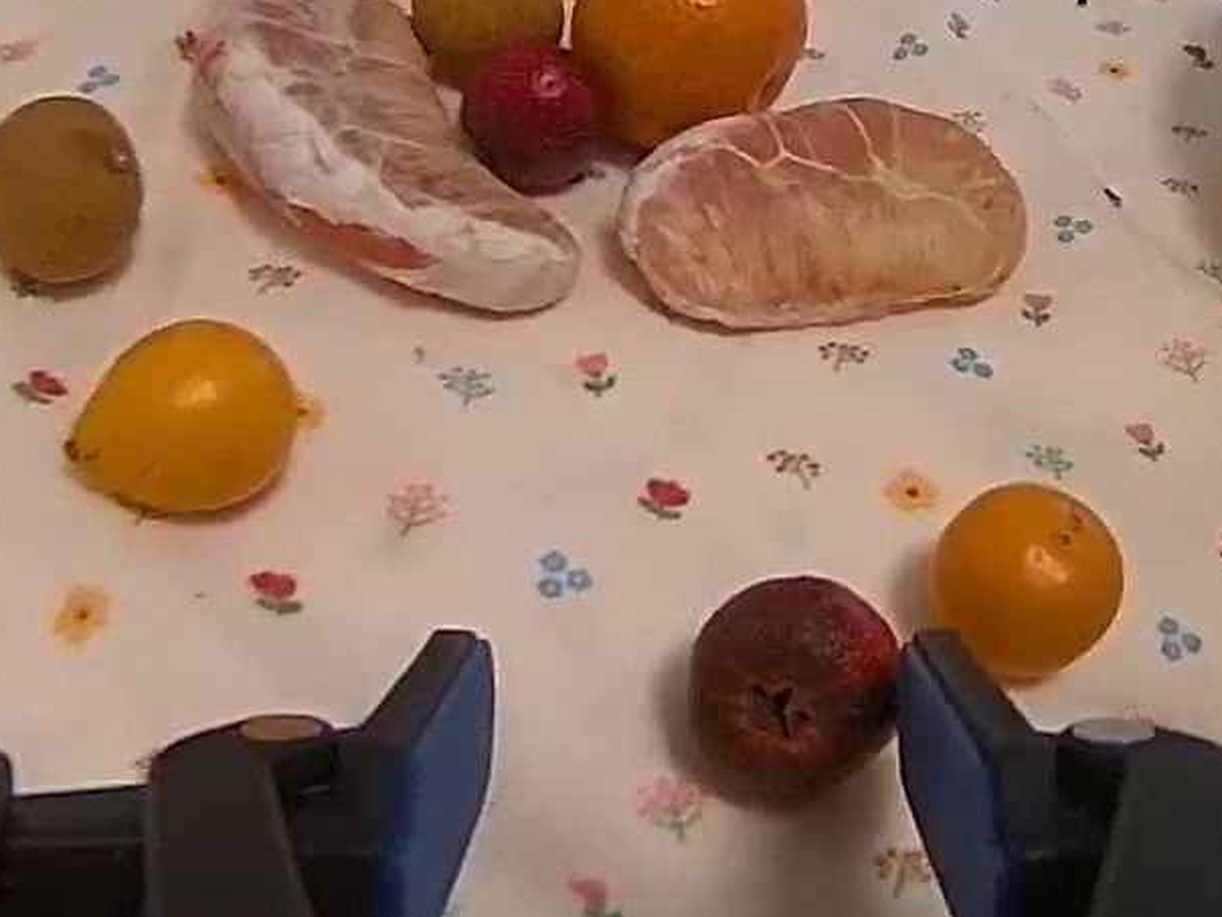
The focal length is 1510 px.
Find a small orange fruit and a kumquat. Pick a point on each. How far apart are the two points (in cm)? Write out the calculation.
Small orange fruit: at (1028, 581), depth ≈ 18.3 cm
Kumquat: at (189, 415), depth ≈ 17.7 cm
Offset across the image ≈ 10.5 cm
Depth offset = 18.3 − 17.7 = 0.6 cm
Total distance = √(offset across the image² + depth offset²) = √(10.5² + 0.6²) = 10.5 cm
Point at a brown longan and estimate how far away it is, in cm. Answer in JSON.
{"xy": [482, 1], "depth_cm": 25.3}
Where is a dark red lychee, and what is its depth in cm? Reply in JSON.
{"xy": [792, 709], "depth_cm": 16.4}
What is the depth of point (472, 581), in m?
0.187
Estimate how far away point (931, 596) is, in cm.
19.1
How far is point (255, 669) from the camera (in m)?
0.170
